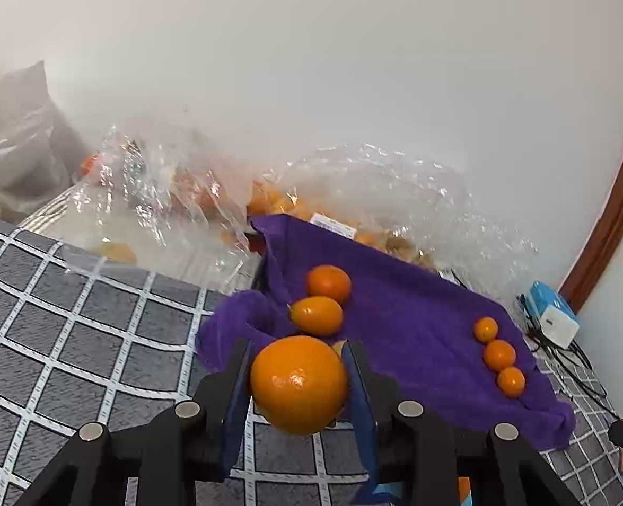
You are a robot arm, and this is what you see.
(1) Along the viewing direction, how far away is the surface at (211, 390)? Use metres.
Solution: Approximately 0.082 metres.
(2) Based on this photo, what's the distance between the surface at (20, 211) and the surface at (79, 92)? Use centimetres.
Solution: They're about 21.4 centimetres apart.
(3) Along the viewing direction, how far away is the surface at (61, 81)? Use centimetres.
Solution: Roughly 36.2 centimetres from the viewpoint.
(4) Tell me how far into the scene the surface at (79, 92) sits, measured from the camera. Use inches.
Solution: Estimated at 14.9 inches.
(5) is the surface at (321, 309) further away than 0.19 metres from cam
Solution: yes
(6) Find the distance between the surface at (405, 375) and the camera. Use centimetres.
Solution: Approximately 25.2 centimetres.
